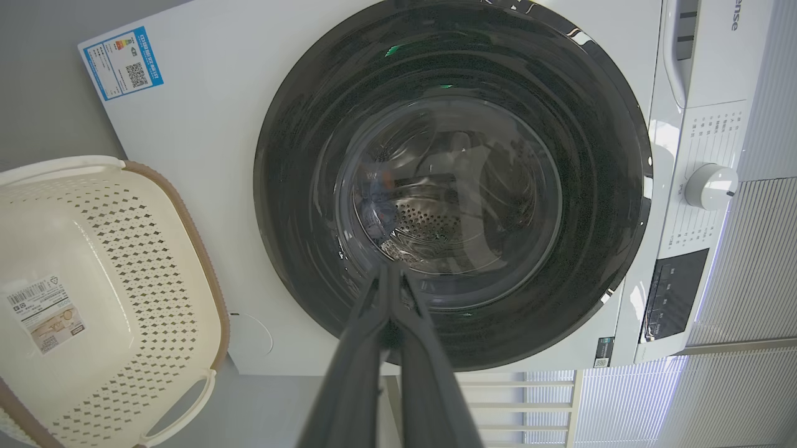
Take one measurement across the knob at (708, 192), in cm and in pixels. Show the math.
Actual size ≈ 5.2 cm
Edges: (704, 209), (717, 164)
Apparent size = √((717 - 704)² + (209 - 164)²) = 47 px
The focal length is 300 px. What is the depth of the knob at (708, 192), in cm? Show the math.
Distance = focal length · actual size / apparent size = 300 · 5.2 / 47 = 33.2 cm
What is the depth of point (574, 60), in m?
0.27
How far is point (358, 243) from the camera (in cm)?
42.6
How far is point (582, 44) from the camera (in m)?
0.26
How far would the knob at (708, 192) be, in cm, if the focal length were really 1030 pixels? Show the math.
Distance = focal length · actual size / apparent size = 1030 · 5.2 / 47 = 114.0 cm
